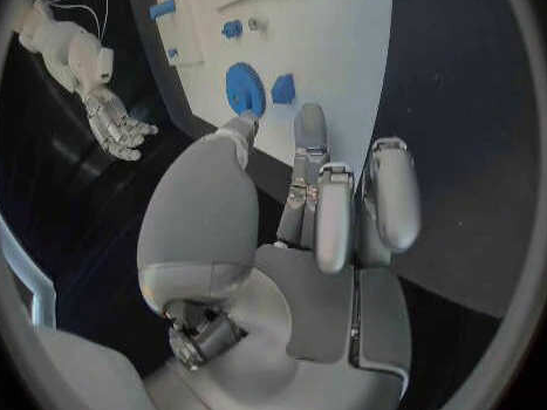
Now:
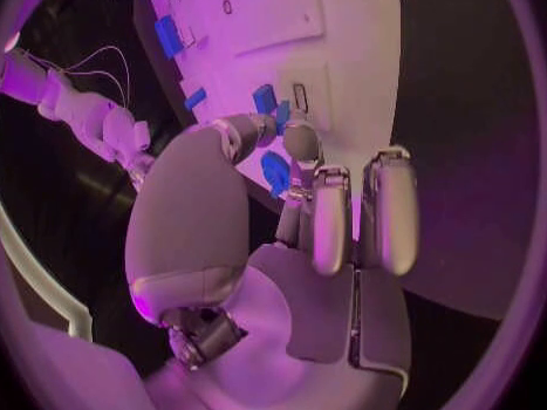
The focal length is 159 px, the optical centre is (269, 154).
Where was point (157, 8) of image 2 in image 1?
out of view
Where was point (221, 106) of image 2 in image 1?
[189, 16]
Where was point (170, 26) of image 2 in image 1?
out of view
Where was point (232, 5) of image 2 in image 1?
out of view
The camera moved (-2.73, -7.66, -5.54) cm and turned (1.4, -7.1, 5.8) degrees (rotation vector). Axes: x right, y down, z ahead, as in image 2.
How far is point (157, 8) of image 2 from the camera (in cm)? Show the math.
Match in image 1: out of view, so can't triangulate
Estimated depth ≈ 21.7 cm
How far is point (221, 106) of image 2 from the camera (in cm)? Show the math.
Match in image 1: (189, 16)
Lens distortion: too large to triangulate
Estimated depth ≈ 24.6 cm
